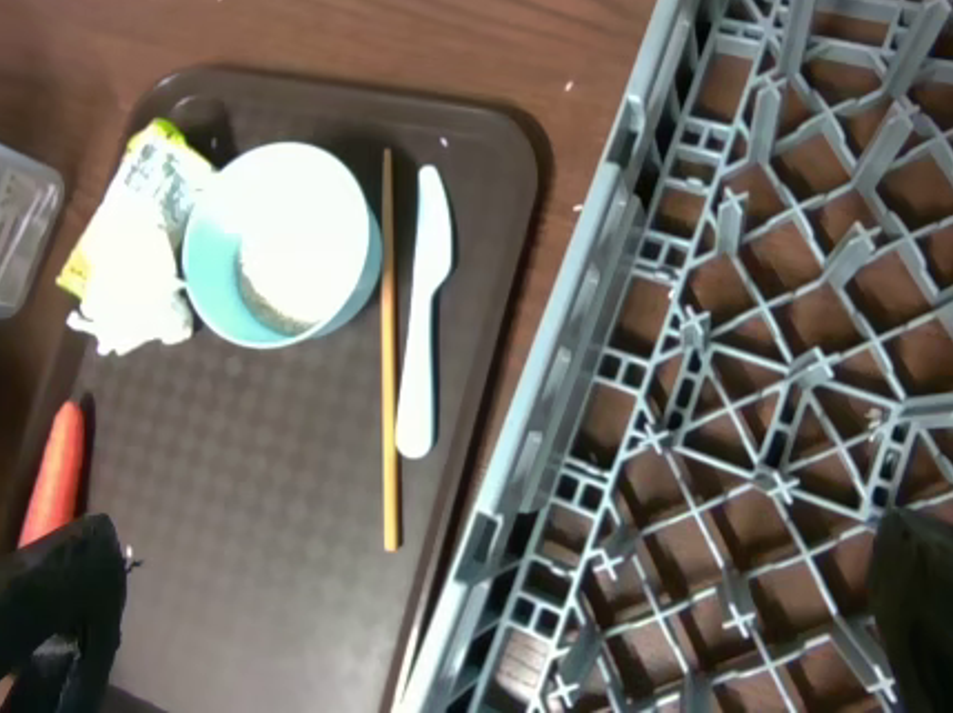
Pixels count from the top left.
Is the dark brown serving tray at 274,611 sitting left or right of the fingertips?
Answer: left
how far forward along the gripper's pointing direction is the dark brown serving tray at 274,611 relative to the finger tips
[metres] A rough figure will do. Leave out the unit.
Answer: 0.23
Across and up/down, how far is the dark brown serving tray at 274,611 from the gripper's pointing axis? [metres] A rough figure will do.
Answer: 0.13 to the left, 0.26 down
